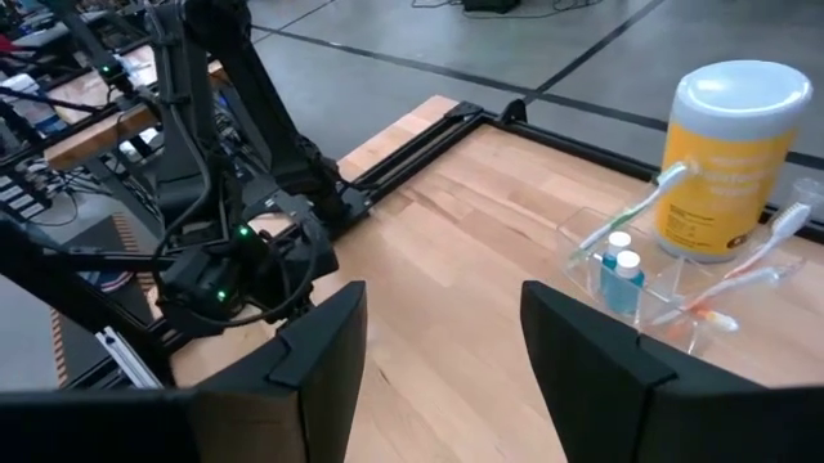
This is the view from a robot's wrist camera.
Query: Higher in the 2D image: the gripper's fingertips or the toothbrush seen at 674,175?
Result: the toothbrush seen at 674,175
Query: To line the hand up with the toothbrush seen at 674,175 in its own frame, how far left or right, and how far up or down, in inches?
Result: right: 10.3 in, down: 1.8 in
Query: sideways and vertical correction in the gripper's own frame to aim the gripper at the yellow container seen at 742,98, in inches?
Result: right: 11.9 in, up: 1.3 in
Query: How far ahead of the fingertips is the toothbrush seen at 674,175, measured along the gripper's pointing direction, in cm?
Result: around 32.9 cm
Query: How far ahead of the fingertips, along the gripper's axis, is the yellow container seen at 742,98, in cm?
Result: around 31.5 cm
